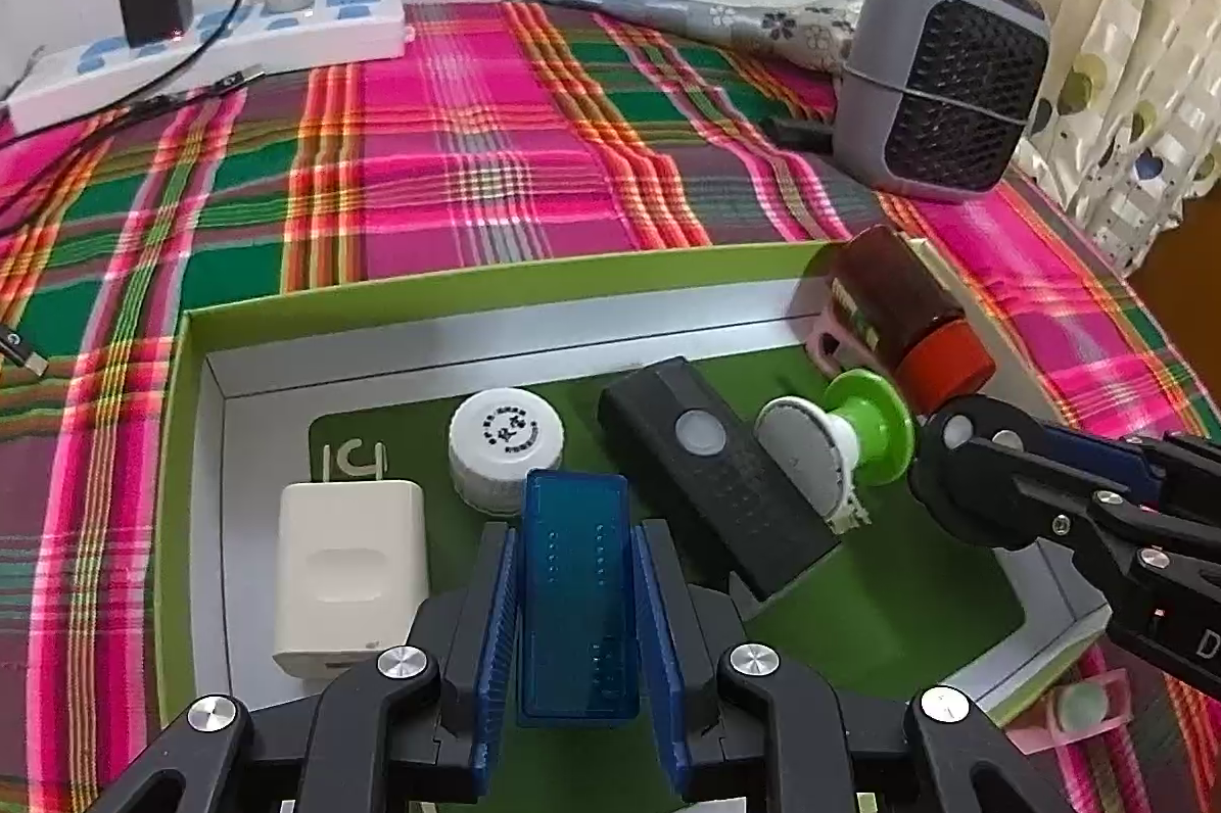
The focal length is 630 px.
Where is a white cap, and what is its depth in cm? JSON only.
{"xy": [507, 435], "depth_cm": 14.3}
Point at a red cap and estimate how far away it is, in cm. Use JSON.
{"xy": [947, 363], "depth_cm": 15.0}
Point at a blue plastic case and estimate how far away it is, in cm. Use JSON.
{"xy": [576, 593], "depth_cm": 11.1}
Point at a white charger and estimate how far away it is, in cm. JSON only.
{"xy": [351, 573], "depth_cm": 11.5}
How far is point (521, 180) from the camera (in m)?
0.23
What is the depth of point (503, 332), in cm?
17.3
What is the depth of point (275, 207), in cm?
21.2
